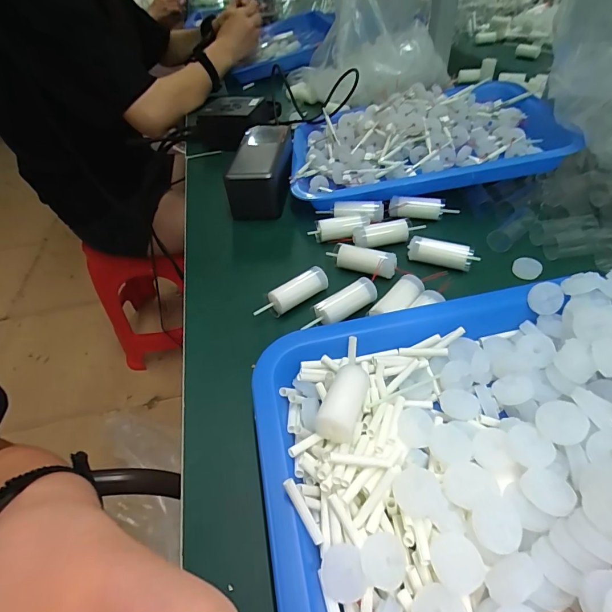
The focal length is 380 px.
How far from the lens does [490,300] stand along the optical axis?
0.839ft

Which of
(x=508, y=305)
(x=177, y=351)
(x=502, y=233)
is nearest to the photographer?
(x=508, y=305)

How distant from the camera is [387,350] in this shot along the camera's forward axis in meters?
0.25

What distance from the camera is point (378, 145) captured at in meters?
0.45

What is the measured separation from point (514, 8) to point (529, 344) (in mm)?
1296

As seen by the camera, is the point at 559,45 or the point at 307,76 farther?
the point at 307,76

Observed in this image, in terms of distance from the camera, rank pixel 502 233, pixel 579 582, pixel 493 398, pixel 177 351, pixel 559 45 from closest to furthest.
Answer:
1. pixel 579 582
2. pixel 493 398
3. pixel 502 233
4. pixel 559 45
5. pixel 177 351

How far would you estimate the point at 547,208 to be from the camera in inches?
13.87

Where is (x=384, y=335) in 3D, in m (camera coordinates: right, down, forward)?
(0.052, 0.020, 0.250)

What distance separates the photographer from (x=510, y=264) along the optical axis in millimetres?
326

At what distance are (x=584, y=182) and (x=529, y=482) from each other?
0.31m

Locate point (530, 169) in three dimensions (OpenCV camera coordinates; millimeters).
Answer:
(219, -133, 370)

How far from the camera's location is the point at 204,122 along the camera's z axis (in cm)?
53.7

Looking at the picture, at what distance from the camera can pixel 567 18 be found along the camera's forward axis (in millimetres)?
363

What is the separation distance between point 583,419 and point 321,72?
0.69 metres

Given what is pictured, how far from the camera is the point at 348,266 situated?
33.8 centimetres

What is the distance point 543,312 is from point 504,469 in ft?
0.39

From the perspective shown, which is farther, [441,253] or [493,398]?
[441,253]

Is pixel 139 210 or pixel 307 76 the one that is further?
pixel 139 210

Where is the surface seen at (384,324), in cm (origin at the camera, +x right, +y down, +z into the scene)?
(5.2, 1.2, 25.1)

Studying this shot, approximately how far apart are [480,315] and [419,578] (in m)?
0.16

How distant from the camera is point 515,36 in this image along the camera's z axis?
90.8cm

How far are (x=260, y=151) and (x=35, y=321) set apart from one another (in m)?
1.43
